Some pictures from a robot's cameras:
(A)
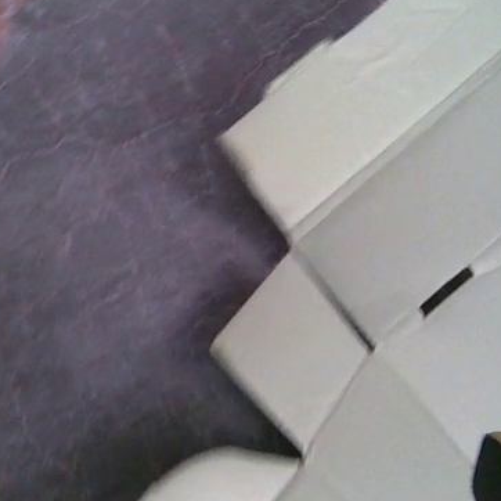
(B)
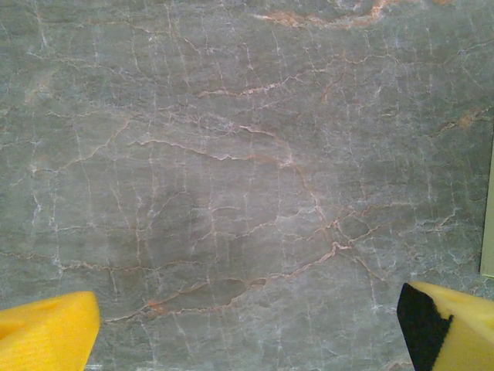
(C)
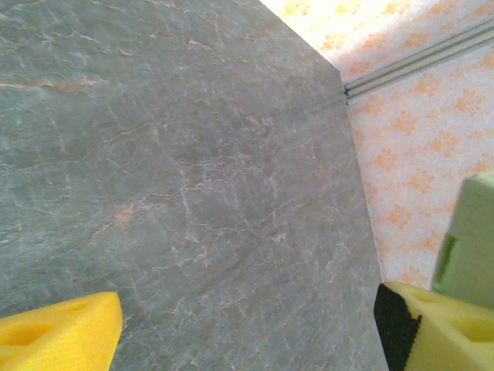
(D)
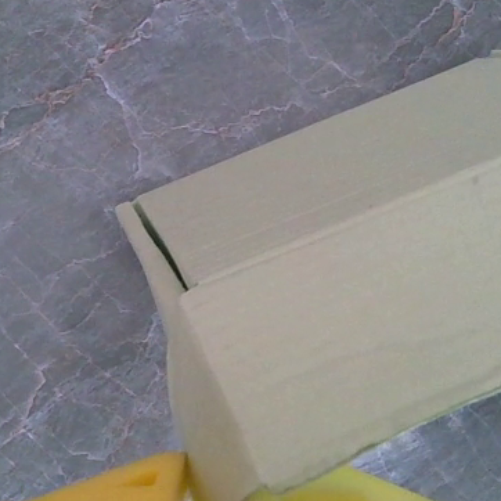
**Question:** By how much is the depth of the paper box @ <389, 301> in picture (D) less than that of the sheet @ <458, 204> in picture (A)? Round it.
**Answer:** 6 cm

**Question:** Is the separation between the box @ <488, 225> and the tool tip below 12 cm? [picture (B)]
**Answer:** No

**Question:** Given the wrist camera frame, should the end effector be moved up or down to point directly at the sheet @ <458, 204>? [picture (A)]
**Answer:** Up

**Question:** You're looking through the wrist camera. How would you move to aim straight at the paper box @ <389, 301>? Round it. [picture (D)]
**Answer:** 3 cm right / 2 cm up

